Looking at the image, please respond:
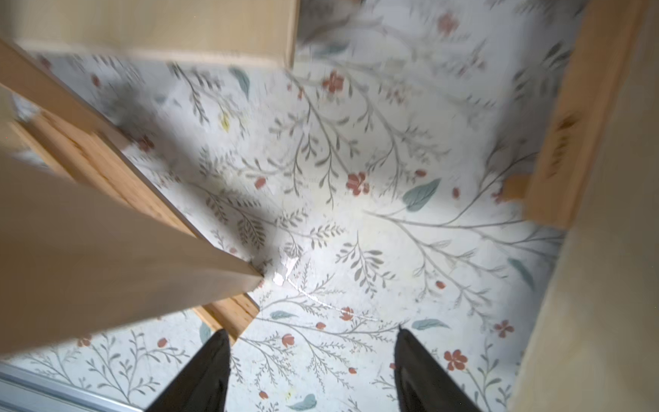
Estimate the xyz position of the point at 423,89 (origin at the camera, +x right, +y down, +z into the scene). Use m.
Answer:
(0.071, -0.083, 0.197)

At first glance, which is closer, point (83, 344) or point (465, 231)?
point (465, 231)

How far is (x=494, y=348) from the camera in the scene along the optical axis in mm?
224

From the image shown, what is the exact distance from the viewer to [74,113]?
6.10 inches

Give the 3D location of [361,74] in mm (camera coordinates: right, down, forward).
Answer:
(24, -95, 196)

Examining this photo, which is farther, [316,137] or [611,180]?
[316,137]

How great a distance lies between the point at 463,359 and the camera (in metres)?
0.226

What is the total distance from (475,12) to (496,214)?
14.0cm

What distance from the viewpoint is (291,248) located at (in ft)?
0.710

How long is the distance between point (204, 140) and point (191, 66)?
0.185 feet

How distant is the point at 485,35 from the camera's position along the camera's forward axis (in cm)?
18.9

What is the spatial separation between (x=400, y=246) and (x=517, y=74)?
145mm

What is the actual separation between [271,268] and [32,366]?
26.4 centimetres

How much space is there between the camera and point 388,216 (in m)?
0.211

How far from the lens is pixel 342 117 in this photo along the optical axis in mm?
201

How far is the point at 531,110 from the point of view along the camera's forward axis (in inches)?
7.73

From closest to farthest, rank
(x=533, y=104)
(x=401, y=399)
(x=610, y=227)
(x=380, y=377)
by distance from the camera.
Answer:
(x=401, y=399)
(x=610, y=227)
(x=533, y=104)
(x=380, y=377)

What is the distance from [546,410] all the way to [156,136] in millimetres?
321

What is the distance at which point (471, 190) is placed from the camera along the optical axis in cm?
20.7

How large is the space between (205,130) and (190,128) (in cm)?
1.3

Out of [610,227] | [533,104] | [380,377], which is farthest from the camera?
[380,377]

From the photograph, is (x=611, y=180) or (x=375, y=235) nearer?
(x=611, y=180)

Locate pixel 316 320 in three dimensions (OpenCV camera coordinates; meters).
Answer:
(-0.013, 0.093, 0.225)
